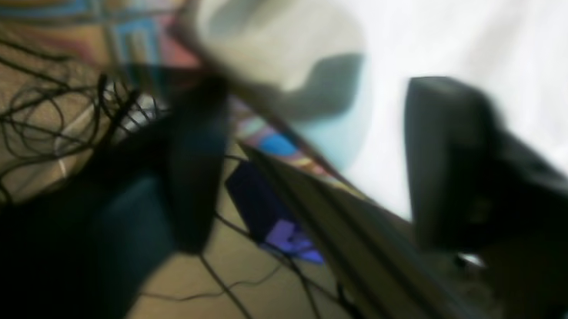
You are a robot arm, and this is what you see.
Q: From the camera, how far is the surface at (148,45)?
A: Maybe 0.10 metres.
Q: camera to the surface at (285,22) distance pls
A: Depth: 0.10 metres.
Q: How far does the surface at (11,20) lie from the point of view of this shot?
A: That's 0.09 metres.
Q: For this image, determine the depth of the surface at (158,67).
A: Depth: 0.10 metres.
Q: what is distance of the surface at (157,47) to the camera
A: I'd estimate 0.10 metres.
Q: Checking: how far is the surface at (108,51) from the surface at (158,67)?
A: approx 0.01 metres
